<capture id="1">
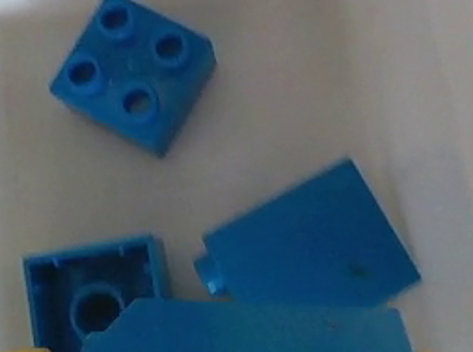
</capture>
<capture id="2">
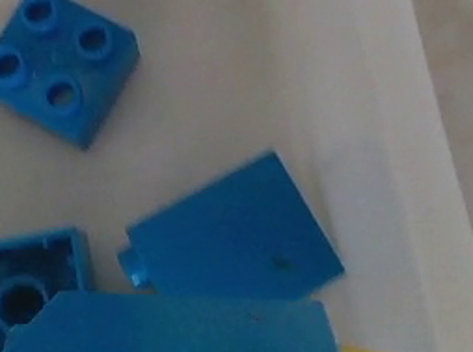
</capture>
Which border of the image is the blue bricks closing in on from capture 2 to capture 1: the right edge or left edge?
right edge
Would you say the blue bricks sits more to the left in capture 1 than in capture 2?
no
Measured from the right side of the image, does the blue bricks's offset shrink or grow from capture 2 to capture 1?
shrink
